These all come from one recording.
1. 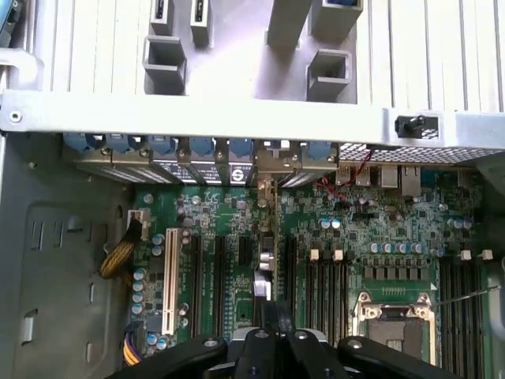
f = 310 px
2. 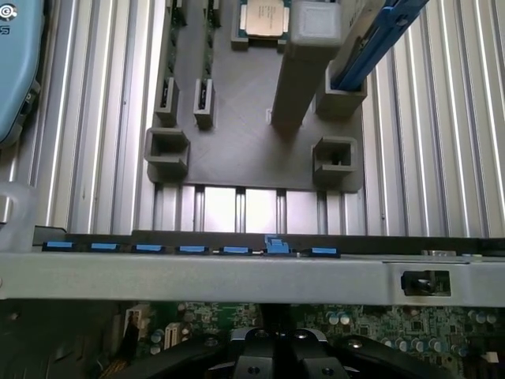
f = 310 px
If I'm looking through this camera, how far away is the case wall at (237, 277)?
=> approximately 11.9 cm
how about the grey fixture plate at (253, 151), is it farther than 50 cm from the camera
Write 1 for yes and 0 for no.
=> 0
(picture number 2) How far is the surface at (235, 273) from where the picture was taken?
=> approximately 11.9 cm
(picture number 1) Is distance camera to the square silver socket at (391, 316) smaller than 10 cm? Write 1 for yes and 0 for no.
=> 0
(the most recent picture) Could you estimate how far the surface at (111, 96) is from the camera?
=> approximately 31.6 cm
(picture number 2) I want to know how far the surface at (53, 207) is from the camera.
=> approximately 29.1 cm
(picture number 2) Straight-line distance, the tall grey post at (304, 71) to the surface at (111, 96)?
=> approximately 21.1 cm
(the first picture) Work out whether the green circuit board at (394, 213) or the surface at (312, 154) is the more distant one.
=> the green circuit board at (394, 213)
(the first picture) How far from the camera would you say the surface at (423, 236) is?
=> approximately 28.4 cm
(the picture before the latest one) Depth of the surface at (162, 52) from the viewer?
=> approximately 27.4 cm
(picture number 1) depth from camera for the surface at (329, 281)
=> approximately 27.2 cm
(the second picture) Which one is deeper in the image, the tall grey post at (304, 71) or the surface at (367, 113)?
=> the surface at (367, 113)
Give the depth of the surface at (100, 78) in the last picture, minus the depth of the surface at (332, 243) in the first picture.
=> 4.5 cm
